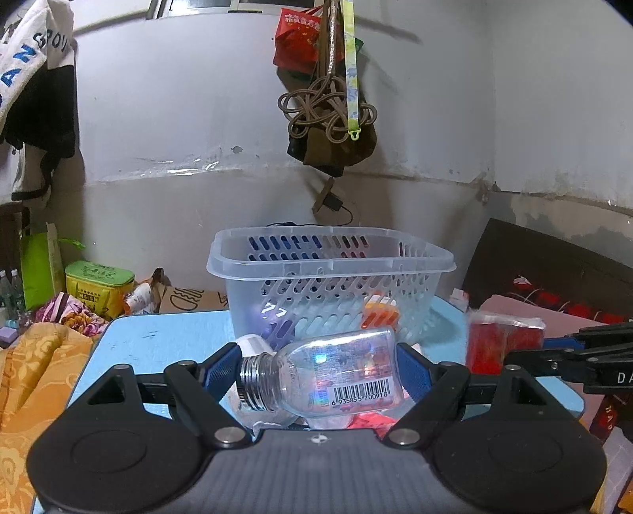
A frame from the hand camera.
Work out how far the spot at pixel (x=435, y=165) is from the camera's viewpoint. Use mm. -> Depth: 1151 mm.
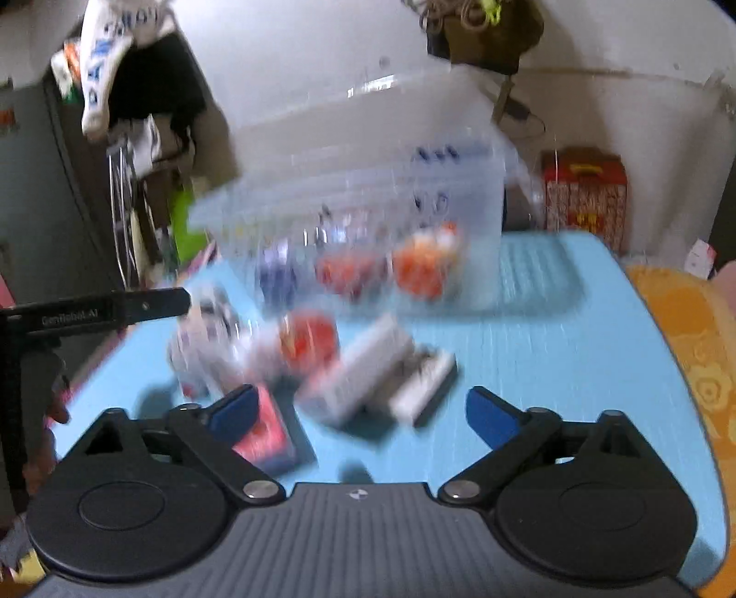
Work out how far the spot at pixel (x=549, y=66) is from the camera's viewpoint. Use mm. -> Depth: 666 mm.
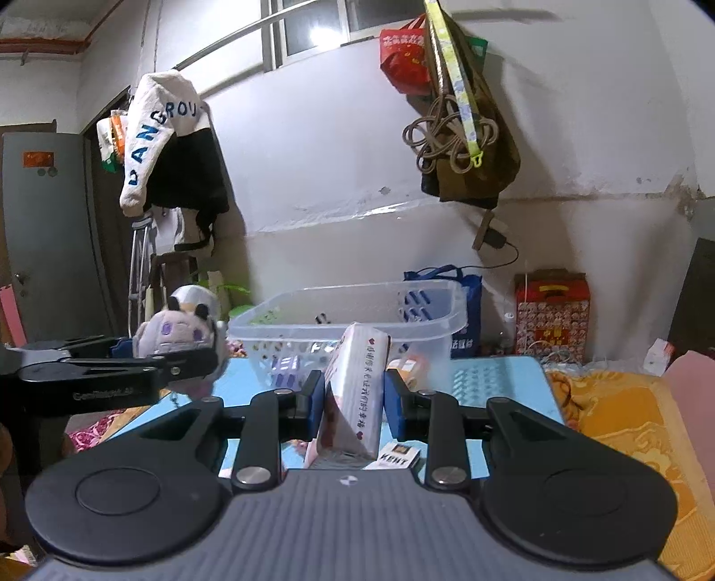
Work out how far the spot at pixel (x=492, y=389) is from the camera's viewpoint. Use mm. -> Depth: 400 mm.
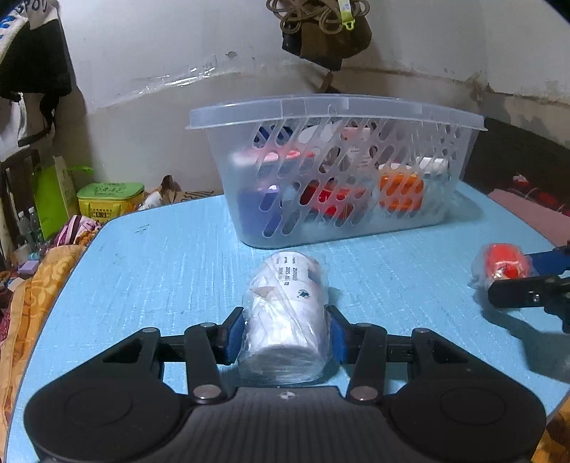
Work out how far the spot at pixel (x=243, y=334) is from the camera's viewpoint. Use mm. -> Depth: 123 mm.
